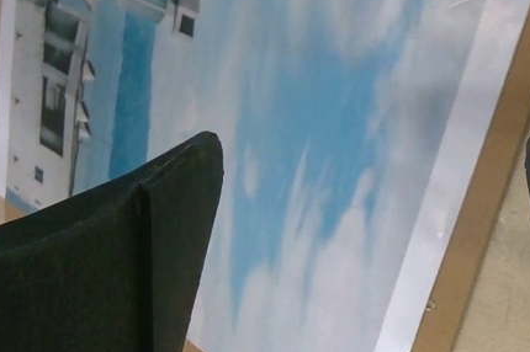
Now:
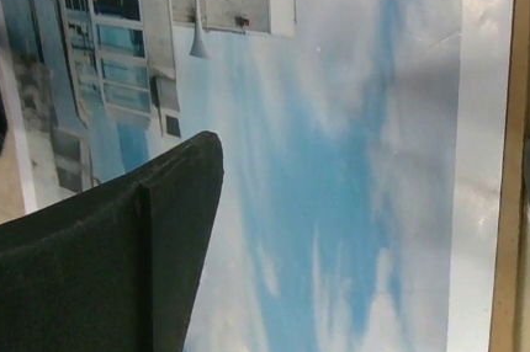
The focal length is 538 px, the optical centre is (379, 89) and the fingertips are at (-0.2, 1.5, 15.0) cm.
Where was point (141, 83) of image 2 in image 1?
out of view
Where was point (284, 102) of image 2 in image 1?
[308, 24]
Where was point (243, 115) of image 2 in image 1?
[264, 28]
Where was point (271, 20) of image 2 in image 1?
out of view
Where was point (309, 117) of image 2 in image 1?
[329, 42]
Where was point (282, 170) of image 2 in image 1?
[290, 84]
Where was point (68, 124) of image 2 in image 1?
[69, 3]
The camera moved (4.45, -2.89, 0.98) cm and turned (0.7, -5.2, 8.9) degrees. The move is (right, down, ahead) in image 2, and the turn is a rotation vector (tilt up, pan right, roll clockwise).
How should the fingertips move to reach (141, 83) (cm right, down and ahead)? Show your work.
Match in image 1: out of view, so can't triangulate
Depth by eye ≈ 23.6 cm
Right of the camera ≈ -10.6 cm
Down from the camera ≈ -0.3 cm
From the fingertips = (right, down, depth) − fingertips = (-10.6, -0.3, 23.6) − (-0.2, 1.5, 15.0) = (-10.4, -1.8, 8.6) cm
Between the fingers? no
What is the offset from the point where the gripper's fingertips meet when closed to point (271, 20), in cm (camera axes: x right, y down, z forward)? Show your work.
Match in image 1: out of view, so can't triangulate
Depth by eye ≈ 18.7 cm
Right of the camera = (x − centre x) × depth / focal length = (271 − 379) × 18.7 / 538 = -3.8 cm
Down from the camera = (y − centre y) × depth / focal length = (20 − 89) × 18.7 / 538 = -2.4 cm
From the fingertips = (right, down, depth) − fingertips = (-3.8, -2.4, 18.7) − (-0.2, 1.5, 15.0) = (-3.6, -3.9, 3.7) cm
Between the fingers? no
